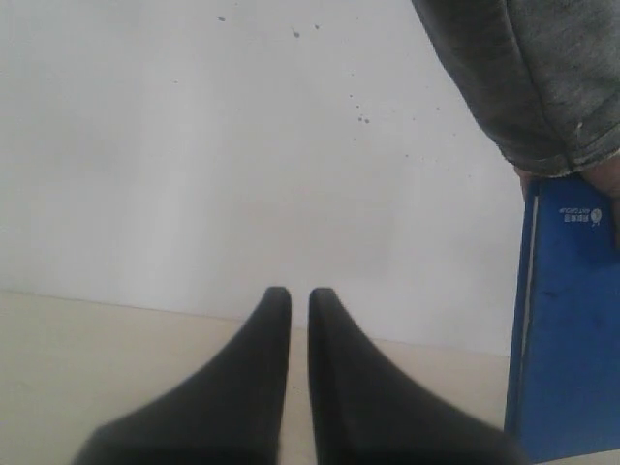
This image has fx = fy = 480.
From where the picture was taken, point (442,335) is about 0.729 meters away.
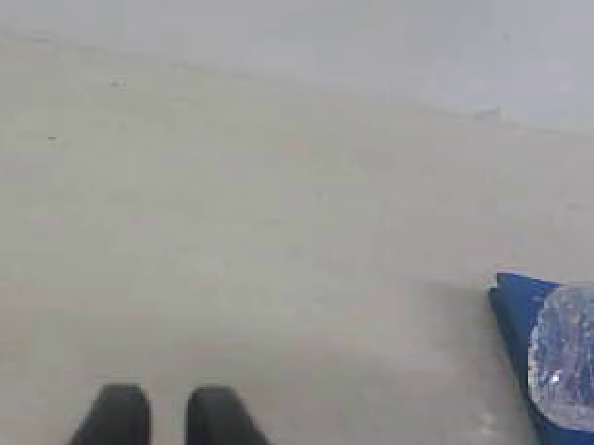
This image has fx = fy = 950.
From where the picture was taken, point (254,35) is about 0.694 meters away.
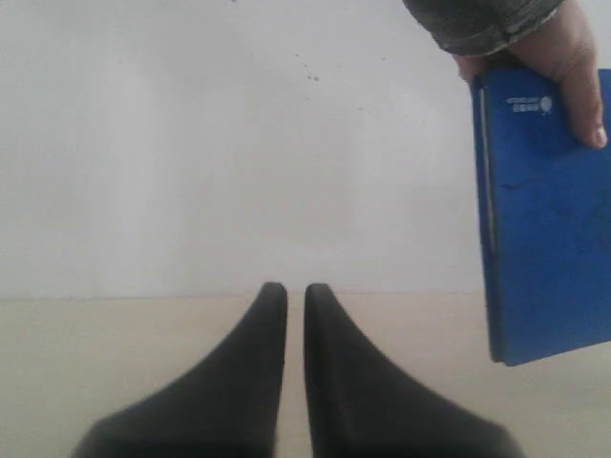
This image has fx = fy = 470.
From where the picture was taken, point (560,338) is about 0.368 meters away.
